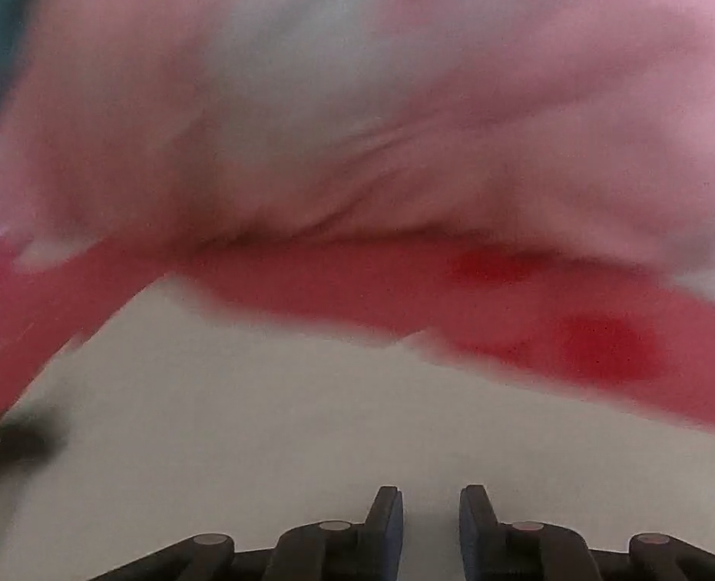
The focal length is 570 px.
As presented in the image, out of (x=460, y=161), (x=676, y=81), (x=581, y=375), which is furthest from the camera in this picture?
(x=460, y=161)

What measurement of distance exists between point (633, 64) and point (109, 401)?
23.4 cm

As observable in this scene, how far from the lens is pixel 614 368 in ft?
0.680

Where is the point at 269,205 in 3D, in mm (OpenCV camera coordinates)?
(-46, -44, 290)

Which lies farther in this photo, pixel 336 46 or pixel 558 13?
pixel 336 46

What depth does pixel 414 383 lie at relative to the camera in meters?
0.193

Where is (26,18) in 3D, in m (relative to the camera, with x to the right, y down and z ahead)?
(-0.183, -0.151, 0.246)

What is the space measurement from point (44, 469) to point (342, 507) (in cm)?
12.1

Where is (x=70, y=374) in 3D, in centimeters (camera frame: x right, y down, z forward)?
(-13.0, 3.4, 23.1)

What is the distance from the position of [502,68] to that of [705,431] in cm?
14.8

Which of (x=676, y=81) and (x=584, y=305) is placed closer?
(x=676, y=81)

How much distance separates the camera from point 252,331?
237 mm

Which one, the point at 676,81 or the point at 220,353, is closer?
the point at 676,81

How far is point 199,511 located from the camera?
0.164 m

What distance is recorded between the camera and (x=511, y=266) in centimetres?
27.3

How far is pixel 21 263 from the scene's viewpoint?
38.6cm

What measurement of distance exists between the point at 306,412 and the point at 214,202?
14.9 centimetres

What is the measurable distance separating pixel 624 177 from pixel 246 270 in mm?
195

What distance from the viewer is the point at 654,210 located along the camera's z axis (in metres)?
0.206

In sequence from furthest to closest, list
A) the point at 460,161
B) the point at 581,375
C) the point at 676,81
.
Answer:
the point at 460,161 → the point at 581,375 → the point at 676,81

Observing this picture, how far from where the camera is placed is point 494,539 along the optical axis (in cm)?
9.1

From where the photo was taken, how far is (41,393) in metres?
0.225

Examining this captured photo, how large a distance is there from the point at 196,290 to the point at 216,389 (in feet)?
0.315
